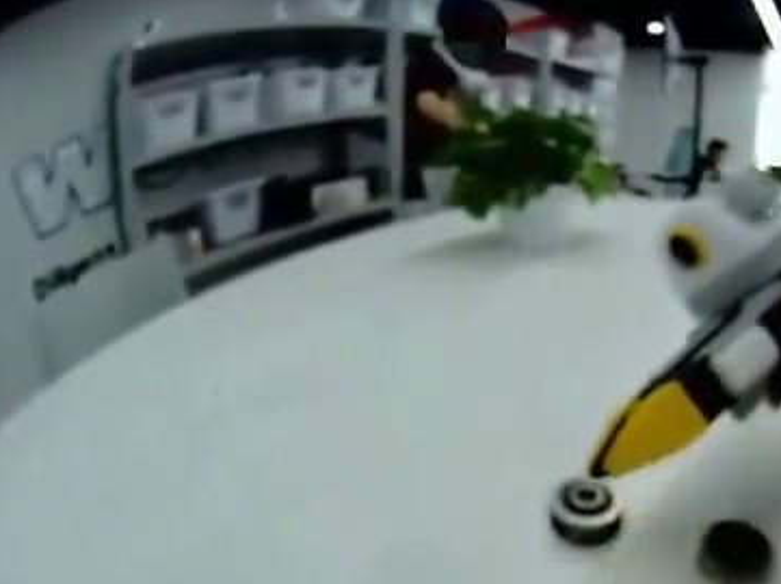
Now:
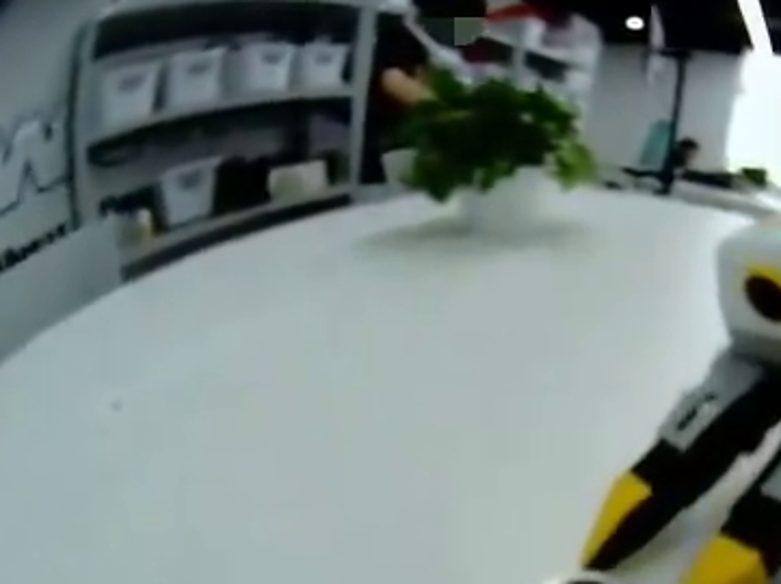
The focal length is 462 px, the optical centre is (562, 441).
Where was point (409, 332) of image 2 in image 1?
[461, 329]
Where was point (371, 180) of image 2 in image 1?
[412, 196]
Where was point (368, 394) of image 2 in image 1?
[432, 375]
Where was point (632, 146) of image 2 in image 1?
[659, 152]
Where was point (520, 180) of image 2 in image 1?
[550, 197]
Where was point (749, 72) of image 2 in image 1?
[771, 70]
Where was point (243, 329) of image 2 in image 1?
[320, 331]
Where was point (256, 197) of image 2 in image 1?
[301, 214]
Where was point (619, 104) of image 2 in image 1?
[647, 109]
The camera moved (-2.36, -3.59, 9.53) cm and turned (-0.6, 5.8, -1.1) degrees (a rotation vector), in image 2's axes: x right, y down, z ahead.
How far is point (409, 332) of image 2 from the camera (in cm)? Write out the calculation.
In image 1: (461, 329)
Lens distortion: too large to triangulate
Estimated depth: about 39.3 cm
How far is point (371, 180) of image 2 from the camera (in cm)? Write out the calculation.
In image 1: (412, 196)
Lens distortion: too large to triangulate
Estimated depth: about 124.1 cm
